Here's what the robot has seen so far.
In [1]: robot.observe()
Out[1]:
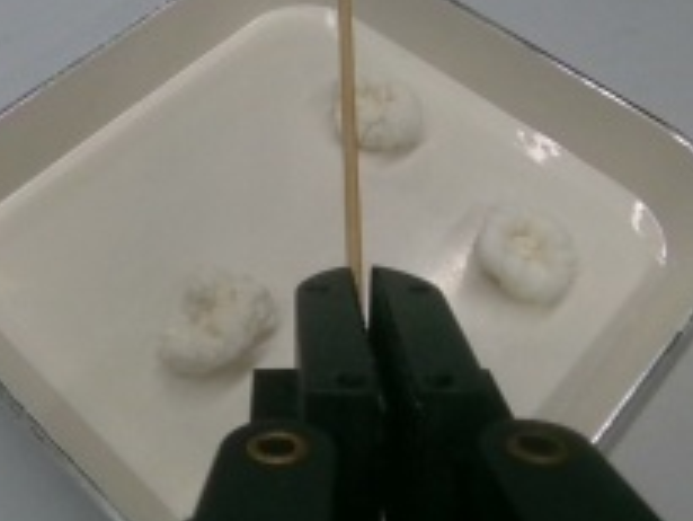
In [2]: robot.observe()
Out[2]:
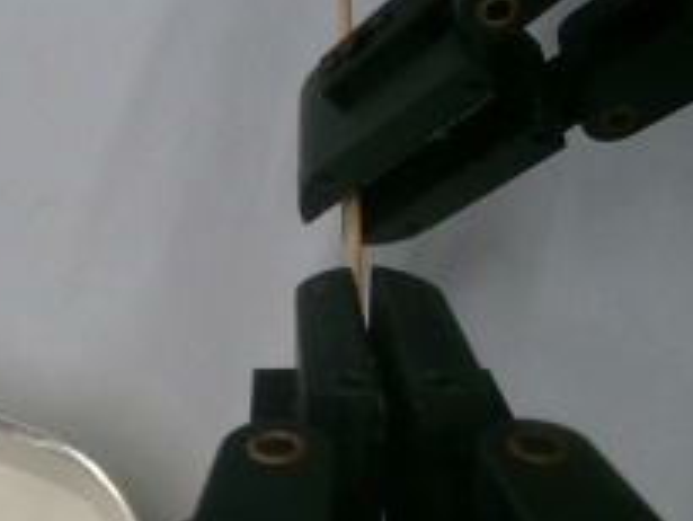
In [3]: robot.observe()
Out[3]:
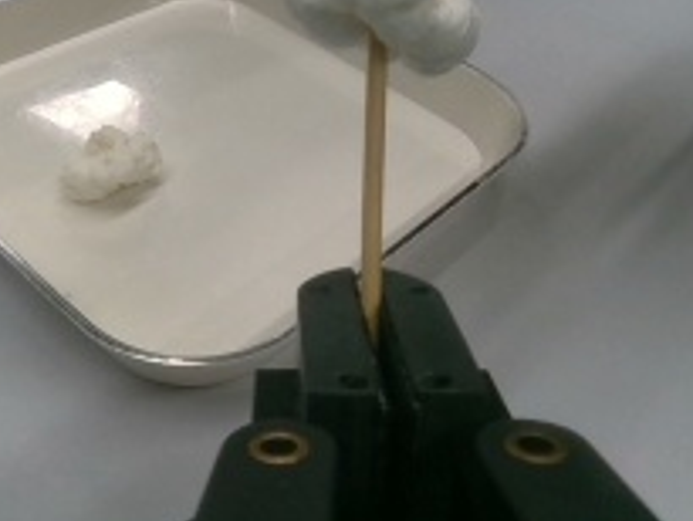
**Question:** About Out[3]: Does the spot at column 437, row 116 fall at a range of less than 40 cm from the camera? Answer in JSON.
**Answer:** {"estimate": true}

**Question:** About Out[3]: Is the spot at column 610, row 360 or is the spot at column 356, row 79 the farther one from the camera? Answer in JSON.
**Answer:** {"estimate": "spot at column 356, row 79"}

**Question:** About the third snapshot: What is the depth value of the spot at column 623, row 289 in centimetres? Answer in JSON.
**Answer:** {"estimate_cm": 20.6}

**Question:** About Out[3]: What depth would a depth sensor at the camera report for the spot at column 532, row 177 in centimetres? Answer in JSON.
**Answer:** {"estimate_cm": 23.5}

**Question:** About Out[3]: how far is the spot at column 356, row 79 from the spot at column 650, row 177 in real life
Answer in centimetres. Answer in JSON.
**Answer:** {"estimate_cm": 10.1}

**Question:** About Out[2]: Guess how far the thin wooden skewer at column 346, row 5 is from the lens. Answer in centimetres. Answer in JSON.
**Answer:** {"estimate_cm": 17.0}

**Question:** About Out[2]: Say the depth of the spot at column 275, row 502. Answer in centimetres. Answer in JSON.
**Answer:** {"estimate_cm": 6.2}

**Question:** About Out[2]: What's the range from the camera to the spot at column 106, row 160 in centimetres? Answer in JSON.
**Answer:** {"estimate_cm": 16.5}

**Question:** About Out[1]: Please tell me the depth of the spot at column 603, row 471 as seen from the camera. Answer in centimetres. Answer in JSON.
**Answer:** {"estimate_cm": 6.8}

